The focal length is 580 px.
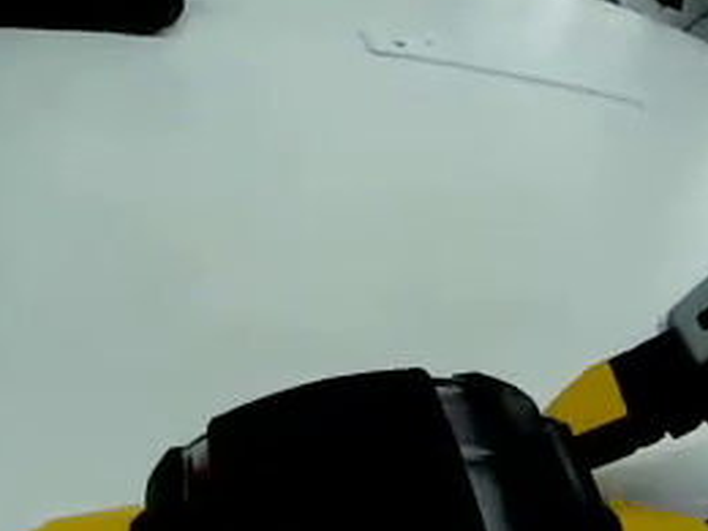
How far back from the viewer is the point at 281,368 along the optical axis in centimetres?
20.3

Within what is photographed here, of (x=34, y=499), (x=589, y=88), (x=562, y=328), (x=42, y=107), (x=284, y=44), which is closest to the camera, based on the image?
(x=34, y=499)

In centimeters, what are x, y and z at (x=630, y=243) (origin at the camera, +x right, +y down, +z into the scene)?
(16.6, -1.3, 32.0)

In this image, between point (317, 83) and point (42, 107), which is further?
point (317, 83)

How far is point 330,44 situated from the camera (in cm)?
45.6

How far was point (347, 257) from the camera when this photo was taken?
0.838 ft

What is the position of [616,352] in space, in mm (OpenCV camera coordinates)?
(120, 41, 244)

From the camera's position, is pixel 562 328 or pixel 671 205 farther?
pixel 671 205

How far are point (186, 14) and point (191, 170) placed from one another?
0.246 metres

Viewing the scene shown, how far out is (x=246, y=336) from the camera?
211 millimetres

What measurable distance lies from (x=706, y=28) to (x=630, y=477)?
5.019 ft

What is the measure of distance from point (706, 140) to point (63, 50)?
24.58 inches

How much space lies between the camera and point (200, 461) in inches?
3.40

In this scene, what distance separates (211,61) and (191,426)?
29.0 cm

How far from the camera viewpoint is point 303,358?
0.209m

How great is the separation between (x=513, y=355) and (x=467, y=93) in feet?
0.900

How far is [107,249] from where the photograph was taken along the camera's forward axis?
22.9 centimetres

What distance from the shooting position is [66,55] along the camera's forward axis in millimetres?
355

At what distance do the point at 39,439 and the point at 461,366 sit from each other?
0.512ft

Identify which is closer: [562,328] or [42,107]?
[562,328]

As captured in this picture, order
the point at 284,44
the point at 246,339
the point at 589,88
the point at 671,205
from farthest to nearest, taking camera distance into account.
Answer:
the point at 589,88 → the point at 284,44 → the point at 671,205 → the point at 246,339

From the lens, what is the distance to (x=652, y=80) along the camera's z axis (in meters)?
0.665

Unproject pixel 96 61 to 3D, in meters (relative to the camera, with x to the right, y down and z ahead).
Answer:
(-0.181, -0.140, 0.356)
